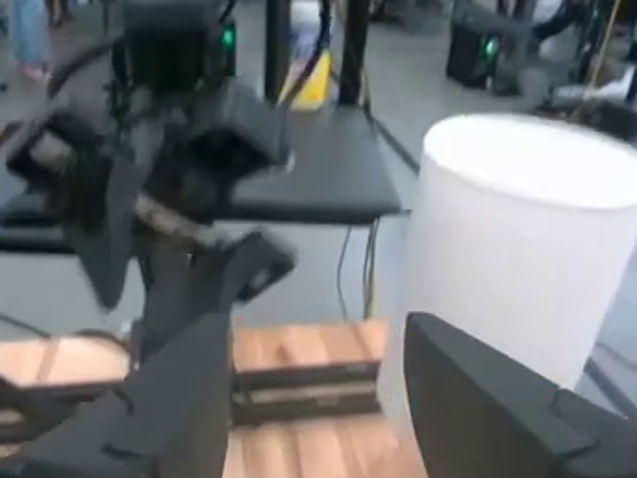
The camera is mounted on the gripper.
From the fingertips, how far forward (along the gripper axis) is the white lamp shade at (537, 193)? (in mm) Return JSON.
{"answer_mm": 248}
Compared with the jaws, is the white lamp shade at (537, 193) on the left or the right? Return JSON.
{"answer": "right"}
